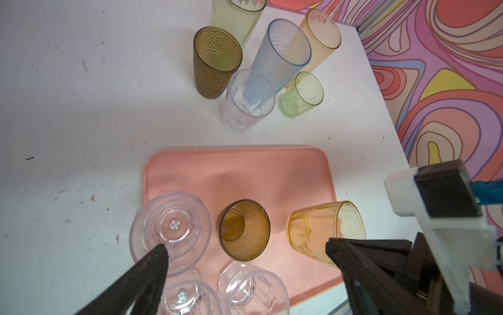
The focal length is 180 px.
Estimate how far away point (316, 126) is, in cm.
45.4
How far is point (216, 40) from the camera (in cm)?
30.2
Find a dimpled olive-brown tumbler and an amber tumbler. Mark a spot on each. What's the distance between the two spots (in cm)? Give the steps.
Dimpled olive-brown tumbler: pixel (217, 48), depth ≈ 31.3 cm
Amber tumbler: pixel (243, 224), depth ≈ 31.2 cm
Gap across the image ≈ 29.6 cm
Depth gap = 31.3 − 31.2 = 0.1 cm
Distance = √(gap across the image² + depth gap²) = √(29.6² + 0.1²) = 29.6 cm
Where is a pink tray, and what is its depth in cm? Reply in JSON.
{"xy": [283, 177], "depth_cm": 37.4}
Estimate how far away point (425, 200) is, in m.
0.128
